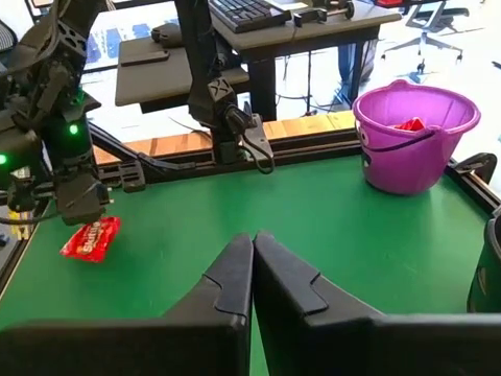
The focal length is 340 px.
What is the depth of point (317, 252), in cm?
47.7
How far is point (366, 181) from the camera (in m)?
0.586
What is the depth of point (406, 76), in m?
2.874
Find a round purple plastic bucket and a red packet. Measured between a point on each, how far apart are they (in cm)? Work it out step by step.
Round purple plastic bucket: at (405, 155), depth ≈ 47.3 cm
Red packet: at (87, 245), depth ≈ 49.7 cm
Offset in the image plane ≈ 47.5 cm
Depth offset = 49.7 - 47.3 = 2.4 cm
Distance = sqrt(offset in the image plane^2 + depth offset^2) = sqrt(47.5^2 + 2.4^2) = 47.6 cm
